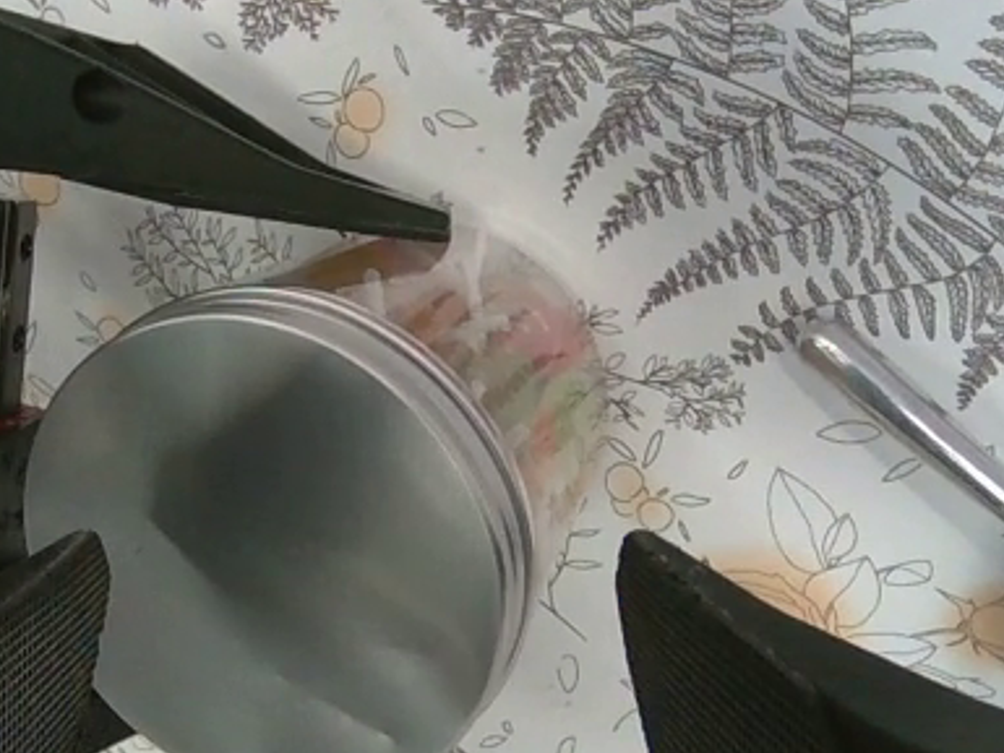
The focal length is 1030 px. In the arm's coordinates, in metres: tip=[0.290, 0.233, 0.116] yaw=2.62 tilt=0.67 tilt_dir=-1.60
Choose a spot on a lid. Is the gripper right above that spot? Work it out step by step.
Lid: pixel (301, 498)
Spot straight below the gripper: (362, 548)
Offset right in the picture ~ -0.009 m
Offset up in the picture ~ 0.006 m
Picture right, in the arm's axes = (cos(yaw), sin(yaw)) = (cos(2.62), sin(2.62)) = (-0.867, 0.498)
Picture up, in the arm's axes = (-sin(yaw), cos(yaw)) = (-0.498, -0.867)
Move = offset right * picture right + offset up * picture up = -0.009 * (-0.867, 0.498) + 0.006 * (-0.498, -0.867) = (0.005, -0.010) m
Target = tip + move = (0.290, 0.233) + (0.005, -0.010) = (0.295, 0.223) m
Distance to move = sqrt(0.005**2 + (-0.010)**2) = 0.011 m
Lined up (within 0.02 m)? 0.011 < 0.02, so yes
